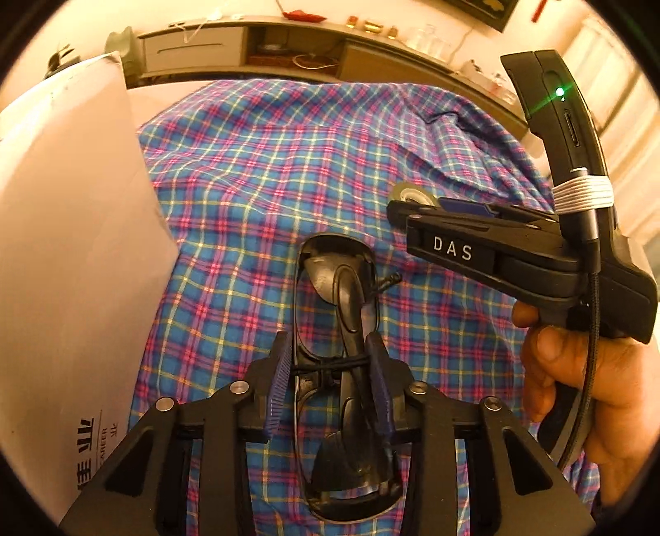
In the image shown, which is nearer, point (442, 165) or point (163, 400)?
point (163, 400)

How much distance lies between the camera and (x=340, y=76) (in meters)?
0.961

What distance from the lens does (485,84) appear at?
0.982 m

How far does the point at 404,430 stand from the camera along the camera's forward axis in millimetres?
62

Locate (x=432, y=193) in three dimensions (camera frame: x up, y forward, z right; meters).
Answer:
(0.074, 0.211, 0.097)

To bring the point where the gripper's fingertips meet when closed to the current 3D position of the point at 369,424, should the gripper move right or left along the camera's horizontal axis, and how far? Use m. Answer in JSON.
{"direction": "right", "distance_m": 0.019}

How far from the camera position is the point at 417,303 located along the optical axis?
15.5 cm

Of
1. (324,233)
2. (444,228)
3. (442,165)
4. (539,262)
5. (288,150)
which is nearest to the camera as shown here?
(539,262)

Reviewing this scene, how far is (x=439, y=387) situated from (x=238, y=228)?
15.3 cm

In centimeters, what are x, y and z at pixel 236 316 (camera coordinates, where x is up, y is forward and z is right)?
(-2.2, 12.8, -4.7)

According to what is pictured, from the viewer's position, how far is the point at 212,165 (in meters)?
0.174

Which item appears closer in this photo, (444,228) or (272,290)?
(444,228)

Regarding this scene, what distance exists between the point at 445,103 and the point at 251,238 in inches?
12.96

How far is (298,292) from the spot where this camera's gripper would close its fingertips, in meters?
0.030

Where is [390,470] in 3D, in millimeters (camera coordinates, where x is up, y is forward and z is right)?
(-86, 84, 28)

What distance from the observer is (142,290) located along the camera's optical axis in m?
0.096

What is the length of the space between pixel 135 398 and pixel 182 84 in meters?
0.386

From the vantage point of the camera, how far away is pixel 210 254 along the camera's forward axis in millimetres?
140

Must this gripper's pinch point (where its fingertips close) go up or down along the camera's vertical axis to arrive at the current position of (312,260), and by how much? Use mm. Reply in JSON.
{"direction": "up", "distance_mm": 41}

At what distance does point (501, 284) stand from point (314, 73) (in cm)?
133.2

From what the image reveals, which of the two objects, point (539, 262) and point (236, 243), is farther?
point (236, 243)

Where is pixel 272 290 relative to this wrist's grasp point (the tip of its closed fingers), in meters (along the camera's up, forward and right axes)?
(0.026, 0.007, -0.029)

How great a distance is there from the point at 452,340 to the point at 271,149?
0.670 feet

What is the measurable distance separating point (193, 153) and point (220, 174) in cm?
4.6

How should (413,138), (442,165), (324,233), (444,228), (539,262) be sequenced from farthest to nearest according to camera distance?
(413,138)
(442,165)
(324,233)
(444,228)
(539,262)

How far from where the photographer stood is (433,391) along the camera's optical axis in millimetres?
73

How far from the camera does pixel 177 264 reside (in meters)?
0.132
